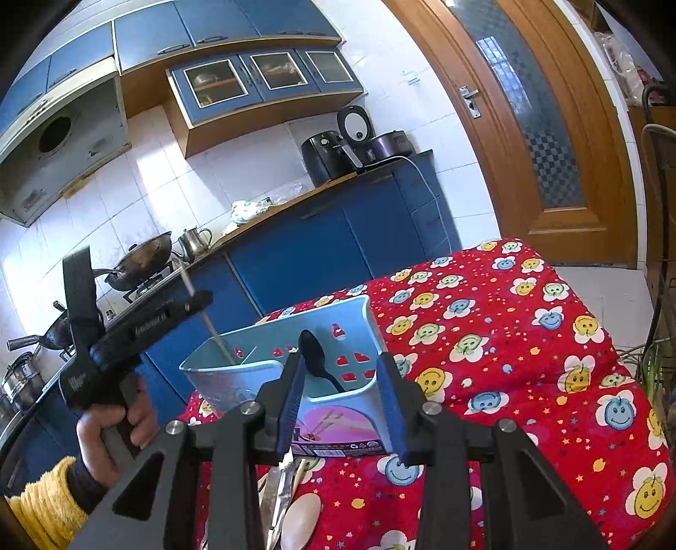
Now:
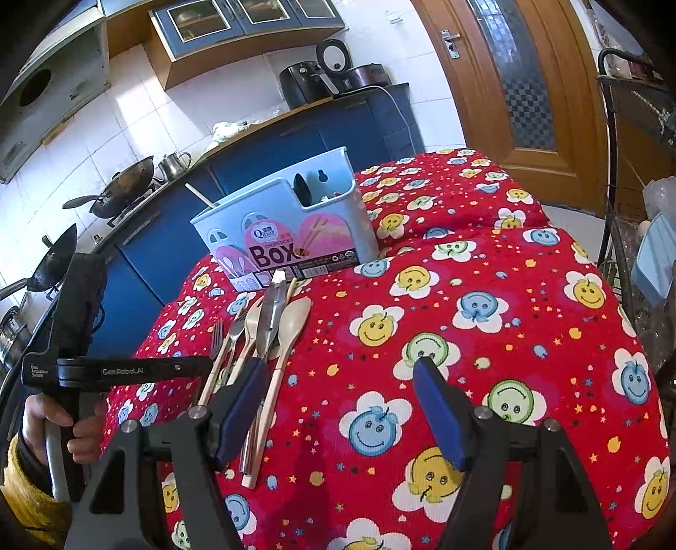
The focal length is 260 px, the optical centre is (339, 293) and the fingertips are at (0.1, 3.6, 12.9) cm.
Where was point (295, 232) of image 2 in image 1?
[300, 419]
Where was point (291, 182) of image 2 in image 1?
[296, 343]
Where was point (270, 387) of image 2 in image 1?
out of view
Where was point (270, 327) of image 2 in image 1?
[272, 525]
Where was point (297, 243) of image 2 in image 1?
[305, 429]
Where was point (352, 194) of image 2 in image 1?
[374, 388]
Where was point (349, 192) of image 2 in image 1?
[370, 385]
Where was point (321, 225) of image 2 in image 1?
[335, 418]
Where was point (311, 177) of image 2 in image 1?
[323, 334]
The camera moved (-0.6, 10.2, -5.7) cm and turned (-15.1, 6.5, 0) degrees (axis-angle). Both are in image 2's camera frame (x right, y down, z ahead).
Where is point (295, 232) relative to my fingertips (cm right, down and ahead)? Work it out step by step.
In image 1: (300, 419)
Lens distortion: too large to triangulate
Estimated depth: about 24.1 cm
Right of the camera: about -4.2 cm
Down from the camera: about -5.9 cm
Offset = (right, down, depth) - fingertips = (-4.2, -5.9, 24.1) - (0.1, 3.6, 12.9) = (-4.3, -9.5, 11.2) cm
Is that point where the fingertips would close? no
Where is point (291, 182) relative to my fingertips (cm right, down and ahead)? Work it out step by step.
In image 1: (296, 343)
Lens distortion: too large to triangulate
Estimated depth: about 26.8 cm
Right of the camera: about -5.3 cm
Down from the camera: about -12.4 cm
Offset = (right, down, depth) - fingertips = (-5.3, -12.4, 26.8) - (0.1, 3.6, 12.9) = (-5.4, -16.0, 13.9) cm
Is that point where the fingertips would close? no
